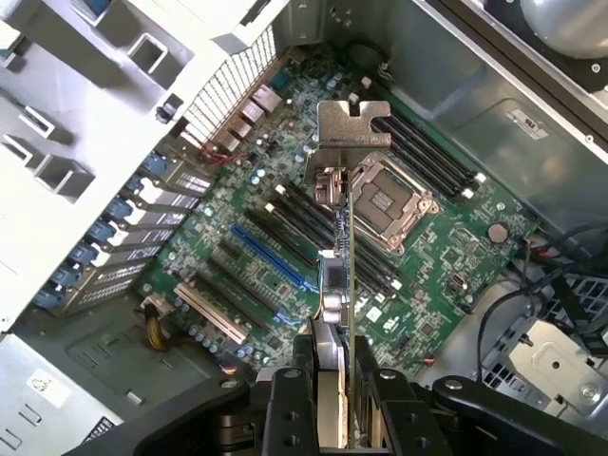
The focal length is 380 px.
1. Which is closer to where the photo was taken from, the spot at pixel 558,60 or the spot at pixel 465,84?
The spot at pixel 465,84, it seems.
2. closest to cam between the spot at pixel 158,326 and the spot at pixel 321,208?
The spot at pixel 158,326 is nearer the lens.
3. What distance separates the spot at pixel 237,281 from the spot at pixel 321,208? Round it.
The distance is about 11 centimeters.
4. Distance of the spot at pixel 441,309 from the lens? Round it.
About 38 centimeters from the camera.
